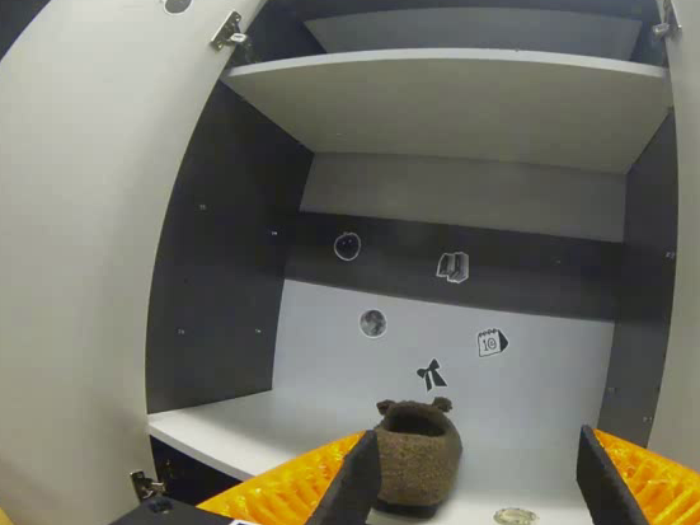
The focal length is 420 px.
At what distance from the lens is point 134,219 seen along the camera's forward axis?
0.355m

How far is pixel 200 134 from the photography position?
1.356ft

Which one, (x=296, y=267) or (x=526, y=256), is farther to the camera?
(x=296, y=267)

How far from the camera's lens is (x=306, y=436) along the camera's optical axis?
17.74 inches

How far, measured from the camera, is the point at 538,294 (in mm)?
484

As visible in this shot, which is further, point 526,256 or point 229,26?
point 526,256

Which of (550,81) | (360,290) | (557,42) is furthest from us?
(360,290)

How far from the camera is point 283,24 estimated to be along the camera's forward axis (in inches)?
18.40

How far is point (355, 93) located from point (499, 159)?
23.7 cm

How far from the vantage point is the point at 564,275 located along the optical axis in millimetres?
473

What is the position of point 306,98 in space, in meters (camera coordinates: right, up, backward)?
(-0.064, 0.219, -0.457)

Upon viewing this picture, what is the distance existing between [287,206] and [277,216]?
0.094ft

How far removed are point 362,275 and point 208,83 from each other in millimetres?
358

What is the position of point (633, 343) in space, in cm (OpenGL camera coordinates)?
(28.4, -9.9, -33.6)

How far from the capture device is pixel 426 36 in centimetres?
48.2

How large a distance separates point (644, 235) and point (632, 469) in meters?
0.352

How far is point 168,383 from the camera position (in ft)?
1.368

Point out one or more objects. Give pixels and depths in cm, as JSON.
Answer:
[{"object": "shelf", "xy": [522, 477], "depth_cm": 35.9}]
